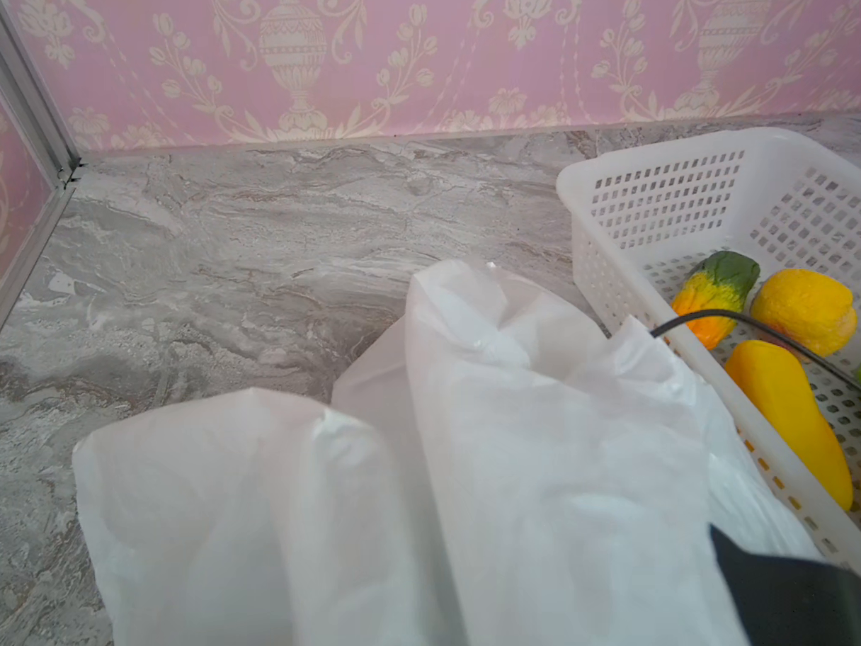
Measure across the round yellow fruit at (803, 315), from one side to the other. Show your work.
Physical size ≈ 5.4 cm
Opposite edges: (791, 337), (827, 276)
Size in the image = √((827 − 791)² + (337 − 276)²) = 71 px
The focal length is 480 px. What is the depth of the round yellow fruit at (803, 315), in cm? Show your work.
Depth = focal length × physical size / size in the image = 480 × 5.4 / 71 = 36.5 cm
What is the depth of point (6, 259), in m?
0.552
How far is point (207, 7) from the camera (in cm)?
54.6
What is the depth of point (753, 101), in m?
0.692
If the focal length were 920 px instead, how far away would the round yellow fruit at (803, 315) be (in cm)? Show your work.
Depth = focal length × physical size / size in the image = 920 × 5.4 / 71 = 70.0 cm
